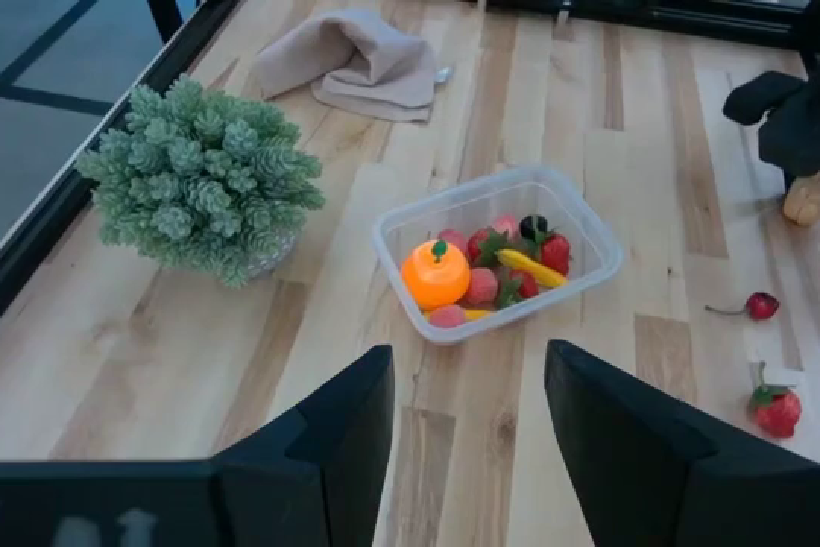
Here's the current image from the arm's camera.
**Question:** vertical offset, wrist-cam image, gripper line to the red toy strawberry at (776,407)
**Answer:** 145 mm down.

**Question:** By how much should the gripper move forward to bring its tips level with the red toy strawberry at (776,407)?
**Answer:** About 193 mm.

**Question:** Exercise: find the lateral displacement from the fingertips to the red toy strawberry at (776,407).
**Answer:** 237 mm right.

